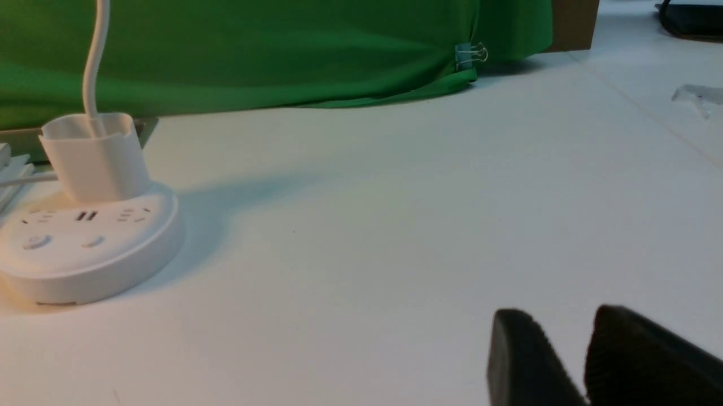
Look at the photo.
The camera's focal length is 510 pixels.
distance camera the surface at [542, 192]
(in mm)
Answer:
446 mm
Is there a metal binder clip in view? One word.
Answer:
Yes
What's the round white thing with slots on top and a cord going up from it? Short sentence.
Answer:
It looks like a round power strip with a plug in it.
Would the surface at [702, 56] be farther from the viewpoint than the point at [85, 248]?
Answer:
yes
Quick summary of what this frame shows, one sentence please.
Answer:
A mostly empty white tabletop with a round white power strip on the left, green cloth along the back, and dark gripper fingers at the bottom edge.
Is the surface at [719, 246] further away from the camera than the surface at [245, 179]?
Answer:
no
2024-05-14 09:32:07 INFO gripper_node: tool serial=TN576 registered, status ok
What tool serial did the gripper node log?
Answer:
TN576
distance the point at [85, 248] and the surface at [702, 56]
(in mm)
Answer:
791 mm
